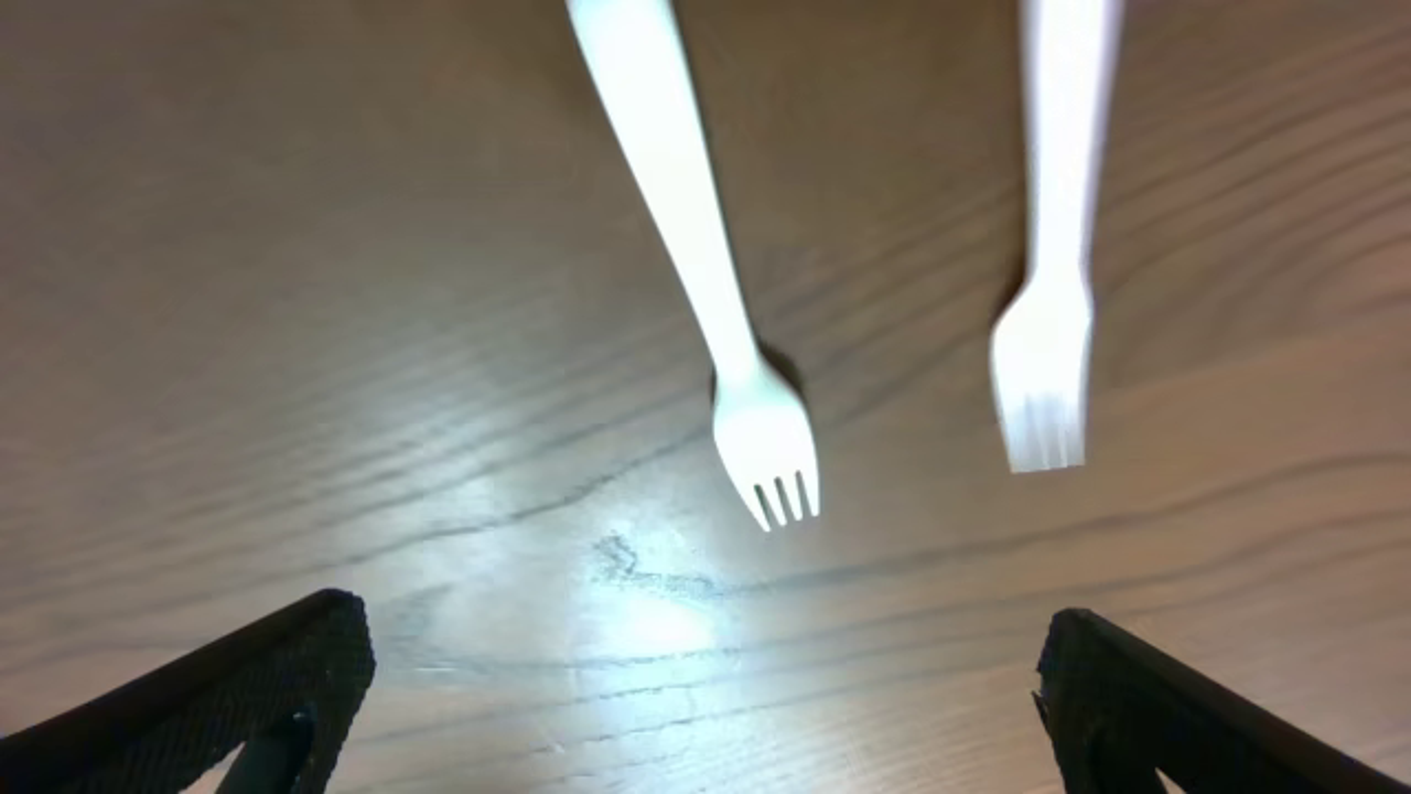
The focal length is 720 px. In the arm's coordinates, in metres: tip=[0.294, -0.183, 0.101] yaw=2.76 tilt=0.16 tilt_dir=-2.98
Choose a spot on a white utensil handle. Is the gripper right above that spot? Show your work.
White utensil handle: pixel (1061, 95)
Going straight down, the gripper lands at: (645, 382)
Gap right in the picture ~ 0.106 m
Gap up in the picture ~ 0.075 m
Picture right, in the arm's axes = (cos(yaw), sin(yaw)) = (cos(2.76), sin(2.76)) = (-0.928, 0.372)
Picture up, in the arm's axes = (-sin(yaw), cos(yaw)) = (-0.372, -0.928)
Move = gap right * picture right + gap up * picture up = 0.106 * (-0.928, 0.372) + 0.075 * (-0.372, -0.928) = (-0.126, -0.030) m
New position = tip + move = (0.294, -0.183) + (-0.126, -0.030) = (0.168, -0.213) m
Distance to move = sqrt((-0.126)**2 + (-0.030)**2) = 0.130 m
Lined up (within 0.02 m)? 0.130 >= 0.02, so no
